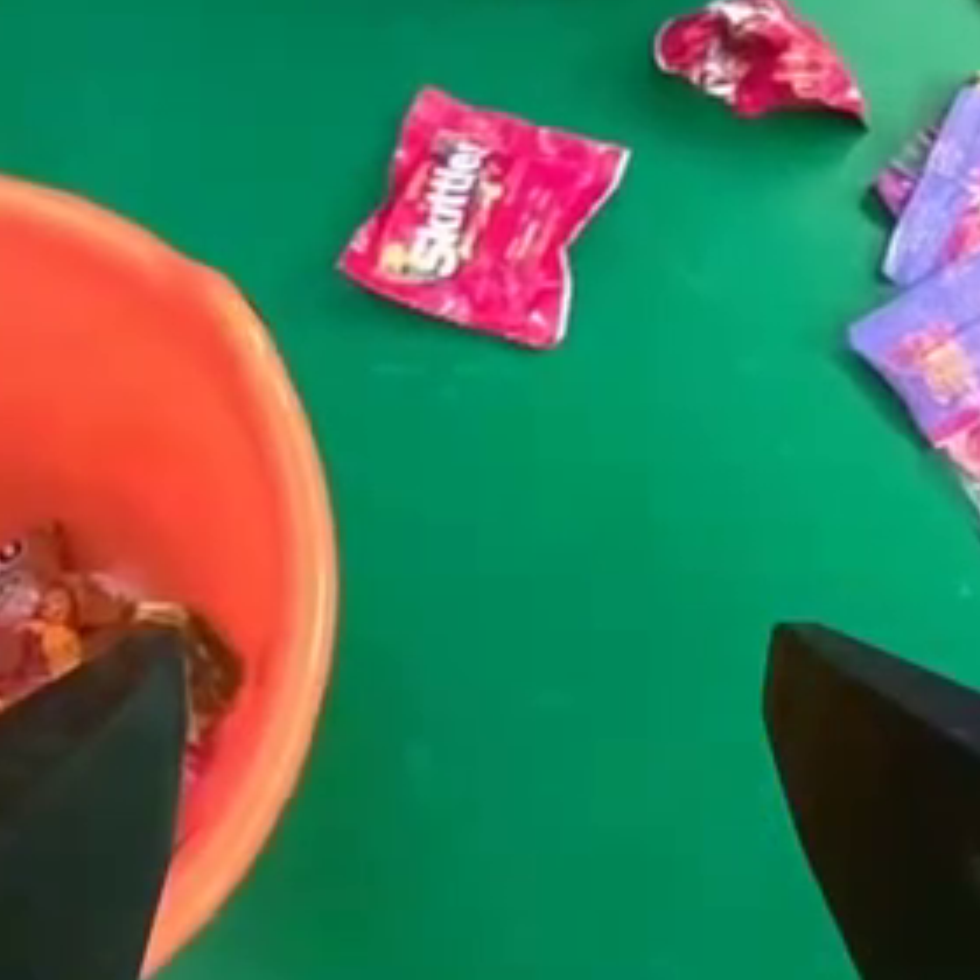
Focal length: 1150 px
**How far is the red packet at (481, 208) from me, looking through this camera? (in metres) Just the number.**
0.367

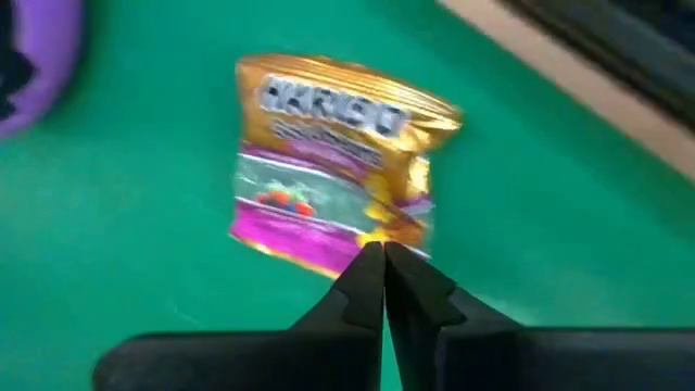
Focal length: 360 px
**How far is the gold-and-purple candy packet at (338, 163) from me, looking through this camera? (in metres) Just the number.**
0.114

